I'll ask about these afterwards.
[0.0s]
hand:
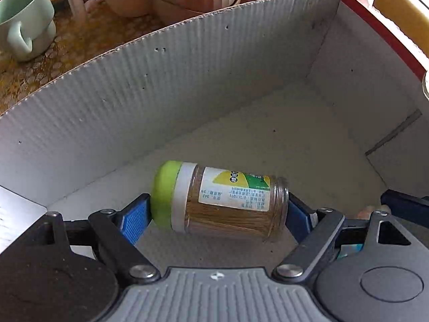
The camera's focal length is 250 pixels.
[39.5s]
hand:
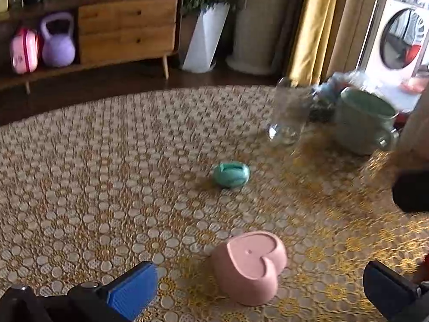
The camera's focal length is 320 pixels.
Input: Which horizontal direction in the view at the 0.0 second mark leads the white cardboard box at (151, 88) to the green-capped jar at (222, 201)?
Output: right
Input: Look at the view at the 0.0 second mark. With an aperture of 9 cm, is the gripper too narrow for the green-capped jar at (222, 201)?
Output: Nope
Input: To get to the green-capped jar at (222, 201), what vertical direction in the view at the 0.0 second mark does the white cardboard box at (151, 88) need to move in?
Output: down
